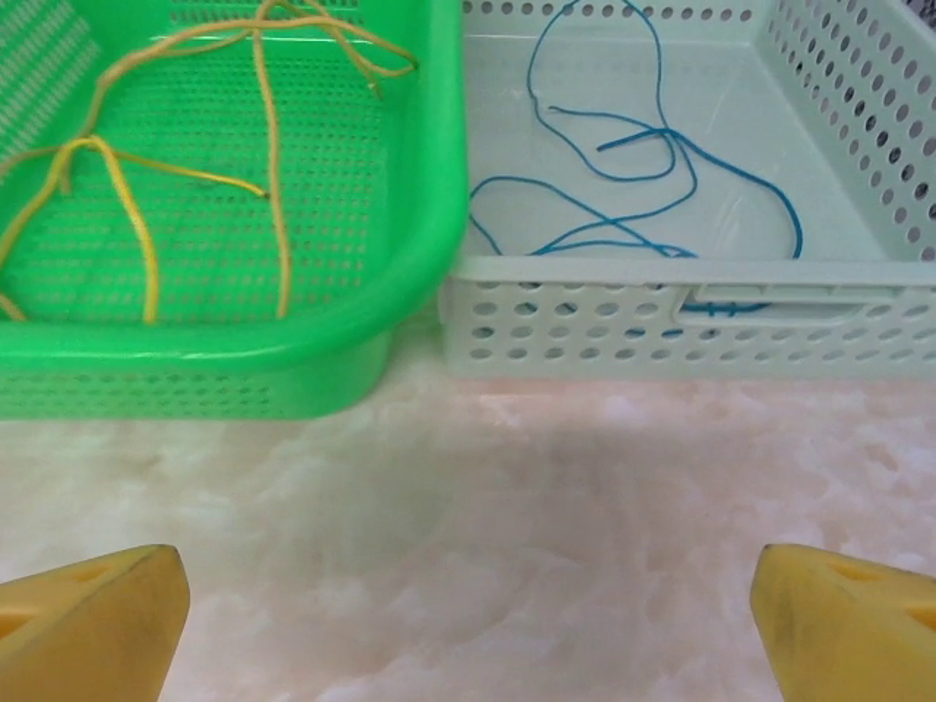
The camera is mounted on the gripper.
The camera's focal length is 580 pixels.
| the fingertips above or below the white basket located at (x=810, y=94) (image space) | below |
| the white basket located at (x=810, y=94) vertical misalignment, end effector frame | 7 cm up |
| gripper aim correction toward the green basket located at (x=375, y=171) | 5 cm left; 3 cm up |
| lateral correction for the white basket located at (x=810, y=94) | right |
